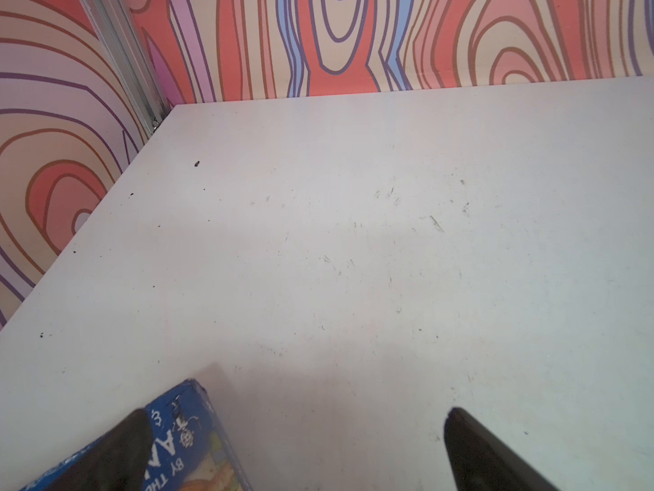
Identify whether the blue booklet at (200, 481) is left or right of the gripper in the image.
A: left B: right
A
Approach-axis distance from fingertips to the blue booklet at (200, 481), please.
0.7 cm
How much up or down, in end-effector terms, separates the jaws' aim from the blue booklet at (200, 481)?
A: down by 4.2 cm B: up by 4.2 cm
A
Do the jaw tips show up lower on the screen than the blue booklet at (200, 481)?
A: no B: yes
A
